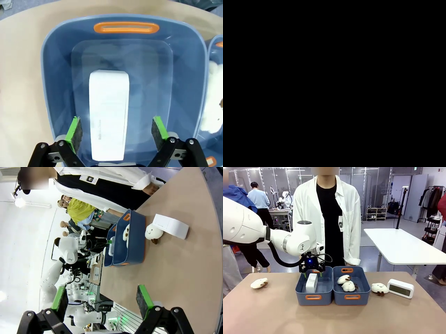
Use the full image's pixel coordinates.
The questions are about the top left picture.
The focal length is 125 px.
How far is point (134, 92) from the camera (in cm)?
23.5
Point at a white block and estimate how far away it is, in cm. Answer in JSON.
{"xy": [109, 114], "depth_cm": 15.5}
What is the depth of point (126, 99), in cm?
15.2
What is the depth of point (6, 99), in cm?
23.2
